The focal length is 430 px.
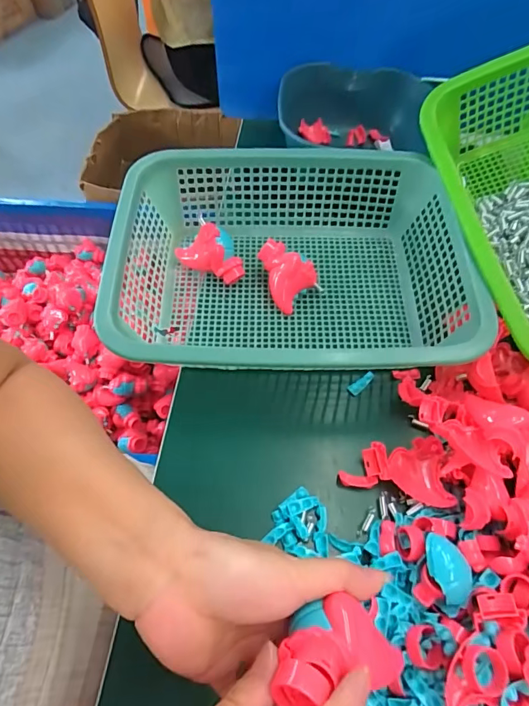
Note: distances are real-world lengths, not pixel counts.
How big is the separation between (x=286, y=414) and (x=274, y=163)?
277 millimetres

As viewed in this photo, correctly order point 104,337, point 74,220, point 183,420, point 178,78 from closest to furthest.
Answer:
point 104,337 < point 183,420 < point 74,220 < point 178,78

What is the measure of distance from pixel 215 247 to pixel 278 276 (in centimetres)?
7.5

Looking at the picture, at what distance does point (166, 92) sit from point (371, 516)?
1318mm

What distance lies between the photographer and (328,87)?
1.991ft

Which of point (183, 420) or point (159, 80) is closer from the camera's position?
point (183, 420)

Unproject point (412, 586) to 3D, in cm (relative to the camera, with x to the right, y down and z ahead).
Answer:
(11.1, 17.5, 32.1)

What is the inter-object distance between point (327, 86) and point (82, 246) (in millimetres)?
720

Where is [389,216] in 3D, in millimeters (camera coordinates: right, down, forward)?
(152, -167, 522)

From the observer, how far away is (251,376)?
0.44 m

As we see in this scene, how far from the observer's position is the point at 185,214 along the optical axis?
515mm

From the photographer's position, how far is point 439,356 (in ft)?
1.16

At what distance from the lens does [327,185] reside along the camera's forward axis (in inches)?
19.67

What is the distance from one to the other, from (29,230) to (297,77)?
30.58 inches

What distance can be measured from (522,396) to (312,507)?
0.709ft

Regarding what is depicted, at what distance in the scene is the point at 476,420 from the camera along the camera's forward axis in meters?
0.36

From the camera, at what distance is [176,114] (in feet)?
3.78

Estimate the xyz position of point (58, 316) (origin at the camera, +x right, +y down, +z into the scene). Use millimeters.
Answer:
(-411, -73, 853)

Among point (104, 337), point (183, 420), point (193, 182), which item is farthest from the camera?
point (193, 182)

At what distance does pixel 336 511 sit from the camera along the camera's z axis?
0.38 metres

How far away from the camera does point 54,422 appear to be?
28.8 cm

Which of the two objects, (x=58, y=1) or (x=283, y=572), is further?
(x=58, y=1)

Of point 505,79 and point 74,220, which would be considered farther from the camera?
point 74,220
